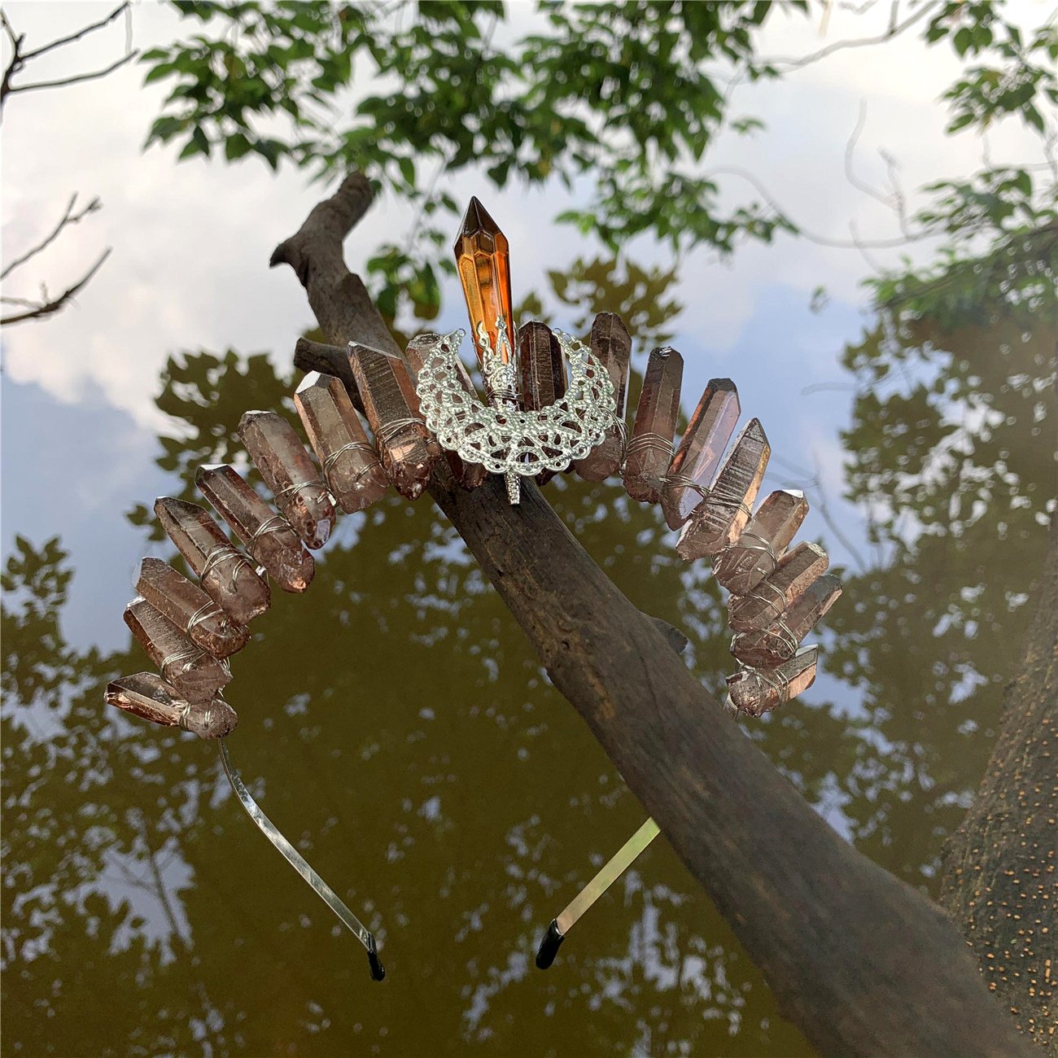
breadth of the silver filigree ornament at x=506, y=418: 4.8 cm
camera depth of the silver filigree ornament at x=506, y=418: 33.9 cm
